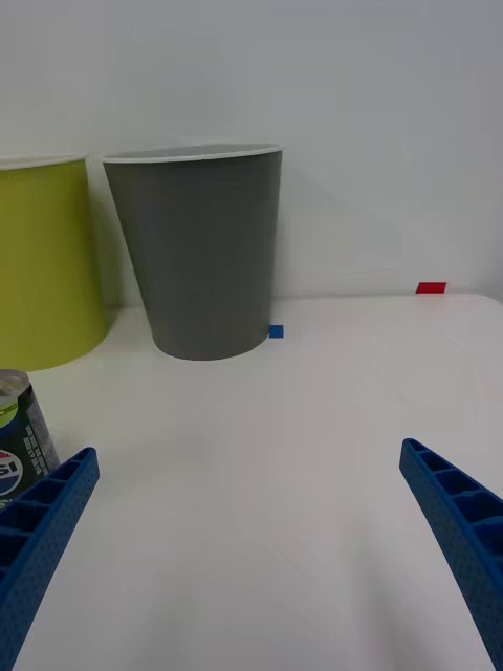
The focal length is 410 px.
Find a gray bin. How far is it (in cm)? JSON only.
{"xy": [201, 243], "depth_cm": 41.7}
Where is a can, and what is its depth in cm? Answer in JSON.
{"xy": [26, 448], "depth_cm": 28.2}
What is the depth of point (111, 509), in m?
0.306
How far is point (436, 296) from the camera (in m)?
0.636
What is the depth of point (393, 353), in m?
0.488
